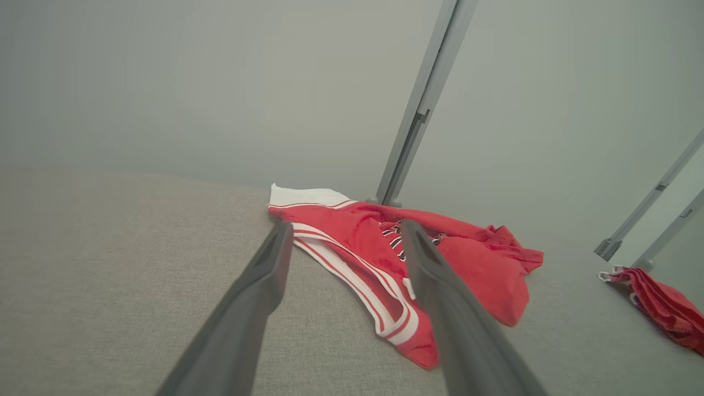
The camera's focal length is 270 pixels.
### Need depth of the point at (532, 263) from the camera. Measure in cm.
About 35.7 cm from the camera.

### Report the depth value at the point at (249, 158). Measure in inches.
Estimated at 25.1 in.

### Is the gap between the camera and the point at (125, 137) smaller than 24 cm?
nope

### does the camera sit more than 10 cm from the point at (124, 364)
yep

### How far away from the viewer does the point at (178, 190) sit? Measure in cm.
Roughly 34.7 cm.

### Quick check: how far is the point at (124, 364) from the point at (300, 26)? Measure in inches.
22.8 in

